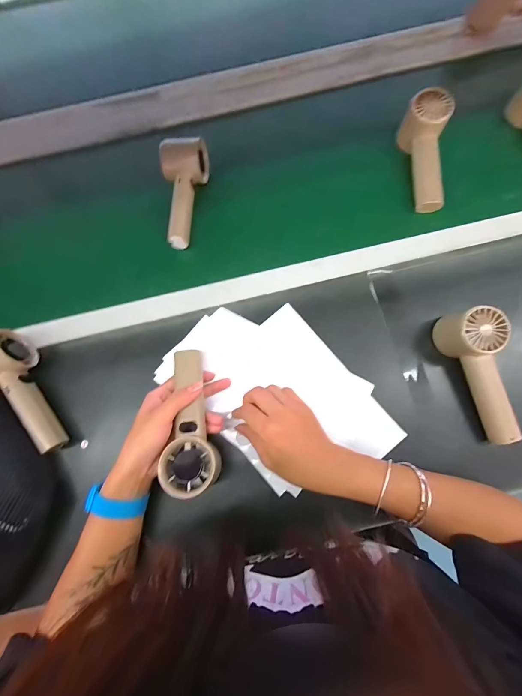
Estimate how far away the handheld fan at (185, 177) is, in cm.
43.5
